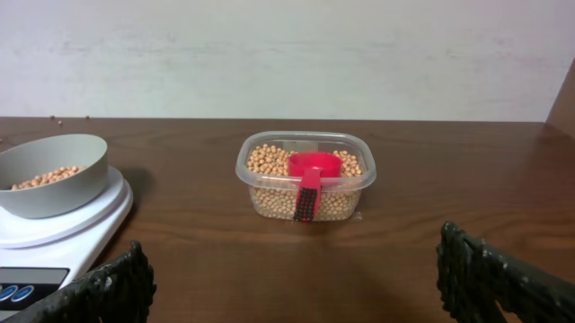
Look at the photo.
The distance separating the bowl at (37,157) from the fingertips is 39.3 cm.
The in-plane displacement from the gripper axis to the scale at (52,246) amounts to 23.2 cm left and 12.6 cm down.
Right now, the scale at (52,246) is 30.5 cm from the gripper tips.
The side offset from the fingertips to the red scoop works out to 3.3 cm right.
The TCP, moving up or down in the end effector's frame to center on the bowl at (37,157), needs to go 7.0 cm down.
